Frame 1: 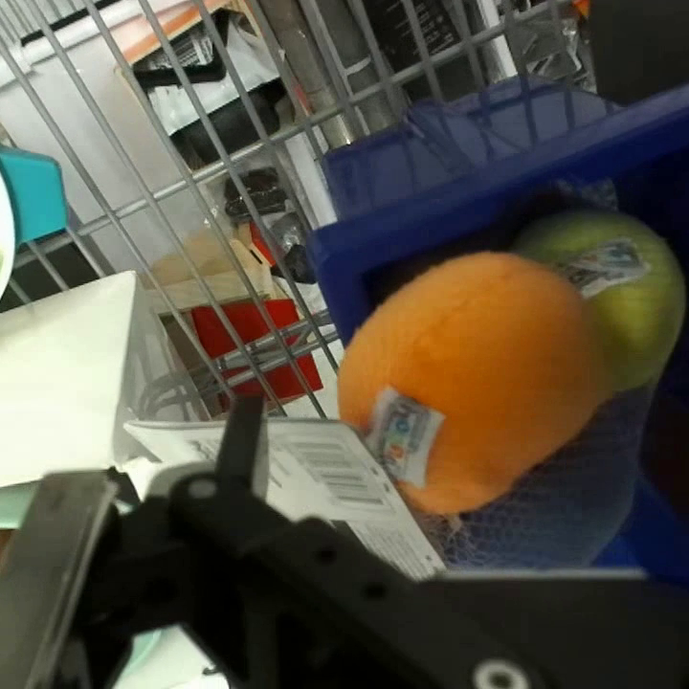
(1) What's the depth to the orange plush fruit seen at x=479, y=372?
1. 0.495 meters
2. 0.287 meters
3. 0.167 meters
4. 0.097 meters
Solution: 3
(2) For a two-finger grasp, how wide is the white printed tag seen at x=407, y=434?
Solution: 0.016 meters.
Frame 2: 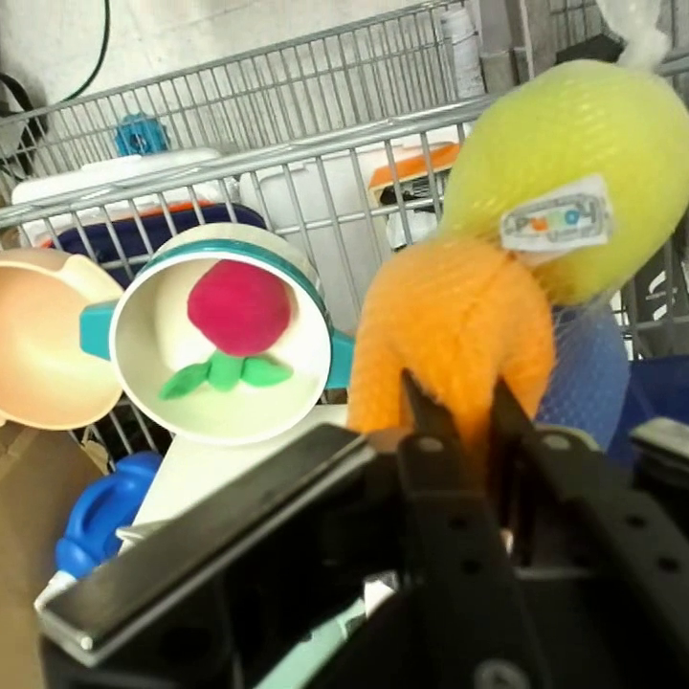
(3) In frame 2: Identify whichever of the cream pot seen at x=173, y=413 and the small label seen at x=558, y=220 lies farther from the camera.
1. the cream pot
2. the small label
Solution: 1
